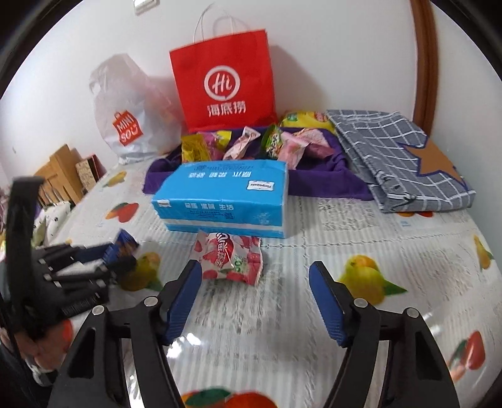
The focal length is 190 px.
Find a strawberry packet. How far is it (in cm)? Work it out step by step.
Pixel: (230, 257)
Edge pixels: (190, 253), (263, 262)
Apparent size = sqrt((263 - 190)^2 + (262 - 253)^2) = 74 px
Physical size ≈ 7.5 cm
Depth = focal length * physical size / apparent size = 190 * 7.5 / 74 = 19.3 cm
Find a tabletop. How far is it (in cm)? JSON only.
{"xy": [376, 219], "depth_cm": 21.6}
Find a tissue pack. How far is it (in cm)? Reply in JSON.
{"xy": [222, 197], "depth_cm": 19.0}
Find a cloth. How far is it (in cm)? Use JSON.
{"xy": [317, 185], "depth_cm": 25.3}
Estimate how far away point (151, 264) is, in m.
0.20
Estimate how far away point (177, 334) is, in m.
0.06
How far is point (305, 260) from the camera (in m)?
0.19
